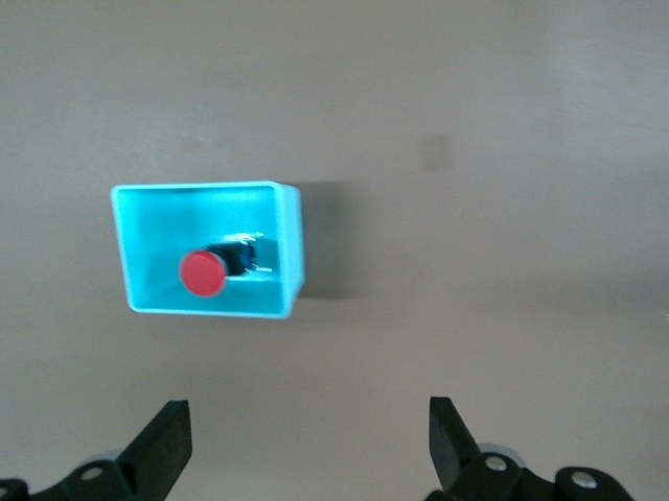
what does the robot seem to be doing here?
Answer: It looks like the open gripper is over a container, either about to pick up the item inside or having just dropped it in.
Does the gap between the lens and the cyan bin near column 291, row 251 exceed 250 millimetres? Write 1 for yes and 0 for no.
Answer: 1
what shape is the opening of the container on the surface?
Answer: It's roughly rectangular.
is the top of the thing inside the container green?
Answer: No, it's red.
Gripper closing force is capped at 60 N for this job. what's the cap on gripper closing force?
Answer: It's capped at 60 N.
